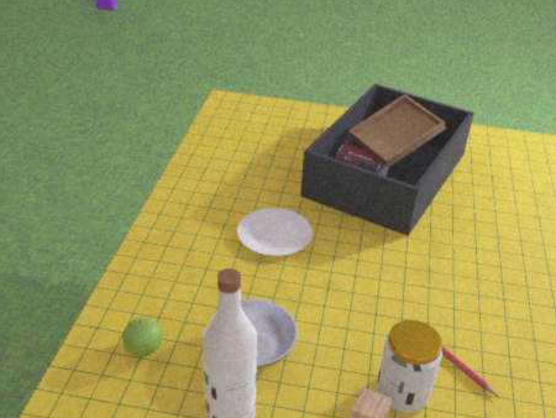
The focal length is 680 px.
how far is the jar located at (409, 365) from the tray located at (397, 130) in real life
2.3ft.
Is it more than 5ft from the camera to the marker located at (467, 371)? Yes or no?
No.
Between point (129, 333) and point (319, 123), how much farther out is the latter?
2.2ft.
